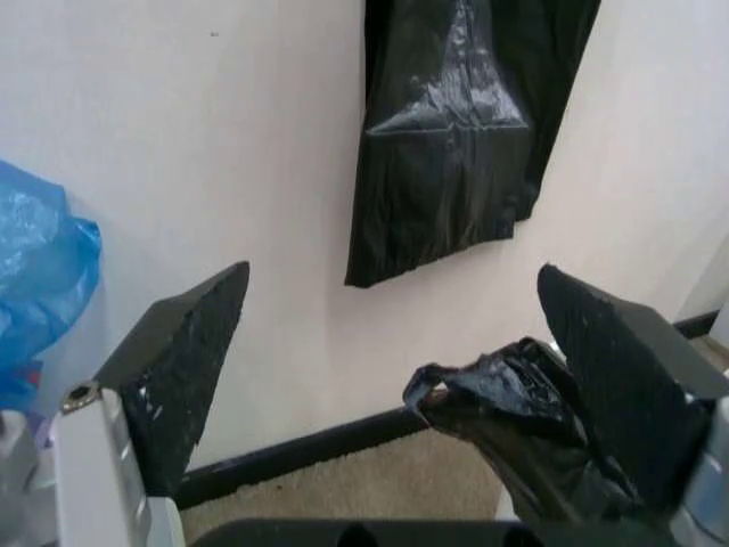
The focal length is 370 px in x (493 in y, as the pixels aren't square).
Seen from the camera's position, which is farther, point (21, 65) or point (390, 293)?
point (390, 293)

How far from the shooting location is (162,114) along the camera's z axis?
0.367 metres

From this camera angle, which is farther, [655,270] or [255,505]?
[655,270]

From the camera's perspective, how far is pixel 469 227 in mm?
511

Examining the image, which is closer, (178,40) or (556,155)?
(178,40)

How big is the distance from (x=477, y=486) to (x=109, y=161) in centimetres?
63.6

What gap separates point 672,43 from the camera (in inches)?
23.41

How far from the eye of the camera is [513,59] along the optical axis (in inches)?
17.88

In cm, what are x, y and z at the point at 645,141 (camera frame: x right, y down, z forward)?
(50.7, -18.0, 65.9)

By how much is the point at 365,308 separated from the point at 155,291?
278 mm

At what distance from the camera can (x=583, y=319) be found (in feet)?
0.326

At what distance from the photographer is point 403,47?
0.342 meters

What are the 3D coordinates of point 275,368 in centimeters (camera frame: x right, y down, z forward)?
(-12.8, 10.1, 53.4)

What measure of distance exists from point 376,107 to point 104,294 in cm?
33.8

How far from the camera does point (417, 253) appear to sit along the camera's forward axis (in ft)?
1.495

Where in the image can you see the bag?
(501, 399)

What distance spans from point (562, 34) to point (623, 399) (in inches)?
19.35

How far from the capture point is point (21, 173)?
33.4cm
